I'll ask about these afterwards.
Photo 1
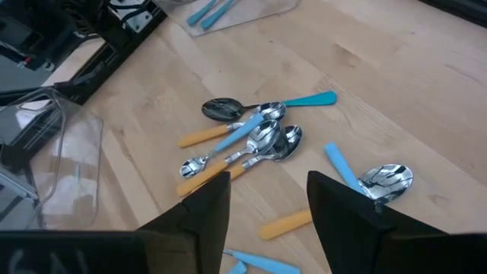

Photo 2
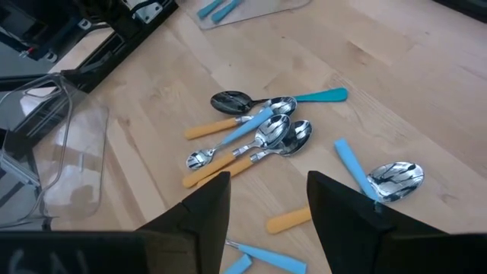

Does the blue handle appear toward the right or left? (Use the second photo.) right
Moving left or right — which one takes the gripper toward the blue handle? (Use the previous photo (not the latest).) right
